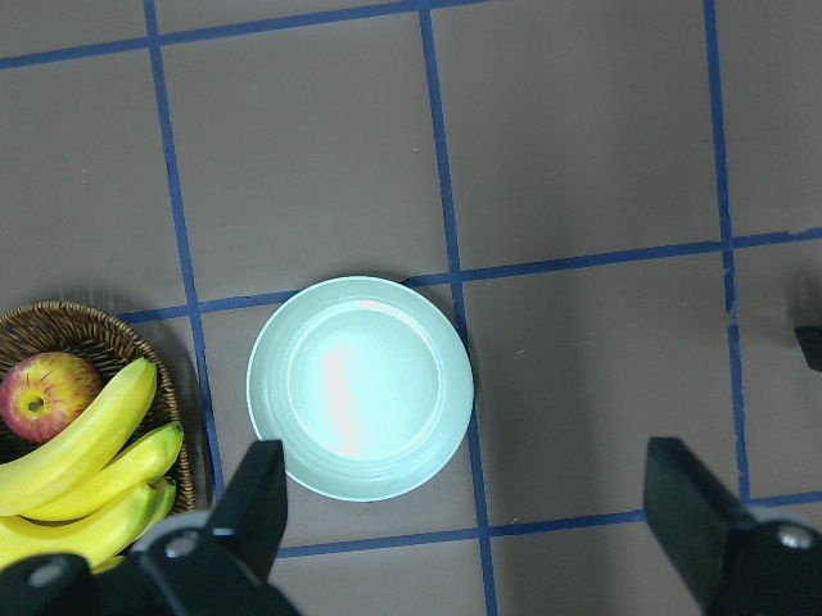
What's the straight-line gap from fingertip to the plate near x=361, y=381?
About 381 mm straight-line.
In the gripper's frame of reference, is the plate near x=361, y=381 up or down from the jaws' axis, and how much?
Go 105 mm down.
